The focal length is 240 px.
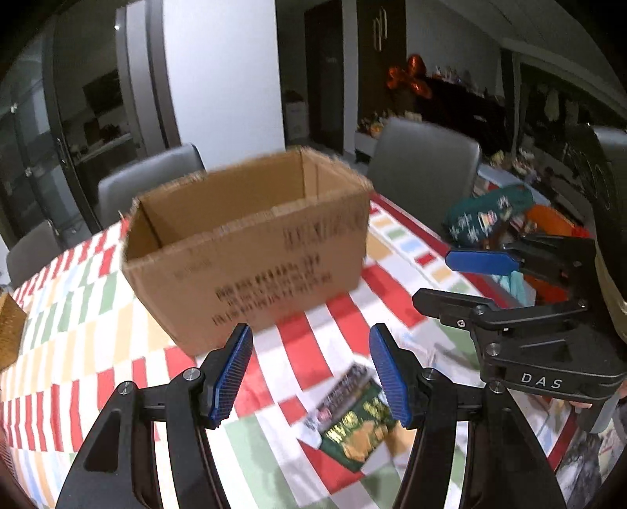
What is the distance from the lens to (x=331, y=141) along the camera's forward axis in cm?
282.2

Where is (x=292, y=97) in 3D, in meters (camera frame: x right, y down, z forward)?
(-0.268, -2.427, 2.842)

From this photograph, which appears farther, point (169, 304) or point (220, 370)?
point (169, 304)

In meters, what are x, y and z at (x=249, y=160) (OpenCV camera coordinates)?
(-0.077, -0.133, 0.275)

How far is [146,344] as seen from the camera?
0.255 metres

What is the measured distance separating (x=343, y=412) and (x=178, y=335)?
17.6 centimetres

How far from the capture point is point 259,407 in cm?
20.9

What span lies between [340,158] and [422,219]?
7.205 feet

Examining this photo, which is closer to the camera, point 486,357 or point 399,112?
point 486,357

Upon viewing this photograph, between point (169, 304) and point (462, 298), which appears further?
point (169, 304)

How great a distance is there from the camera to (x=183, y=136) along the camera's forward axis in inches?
39.91

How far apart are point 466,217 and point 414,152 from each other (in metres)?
0.282

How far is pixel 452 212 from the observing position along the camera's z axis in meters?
0.573

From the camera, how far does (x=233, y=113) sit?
1063 millimetres

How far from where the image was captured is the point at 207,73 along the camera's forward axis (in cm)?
84.1

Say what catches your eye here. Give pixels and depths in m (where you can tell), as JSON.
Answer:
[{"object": "darker wrapper", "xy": [341, 392], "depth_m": 0.205}, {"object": "checked tablecloth", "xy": [78, 352]}, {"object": "cardboard box", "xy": [250, 251], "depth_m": 0.187}]

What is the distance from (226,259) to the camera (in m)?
0.181

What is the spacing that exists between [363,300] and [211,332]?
186mm
